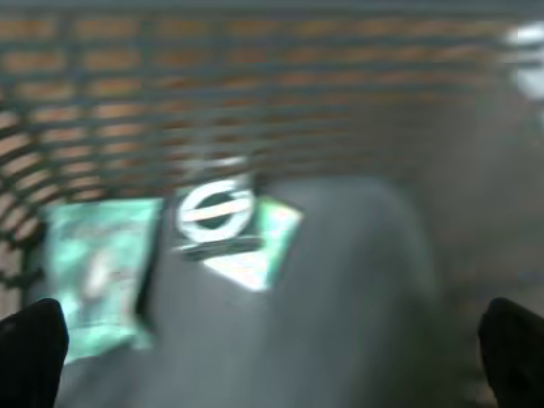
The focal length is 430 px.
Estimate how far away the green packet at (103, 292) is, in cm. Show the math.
Physical span ≈ 11.4 cm
Edges: (103, 202), (103, 352)
Span in pixels = 352 - 202 = 150 px
Distance from the camera = focal length * physical span / span in pixels = 430 * 11.4 / 150 = 32.7 cm
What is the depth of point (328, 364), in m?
0.346
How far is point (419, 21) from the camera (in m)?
0.240
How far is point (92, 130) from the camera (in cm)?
26.9
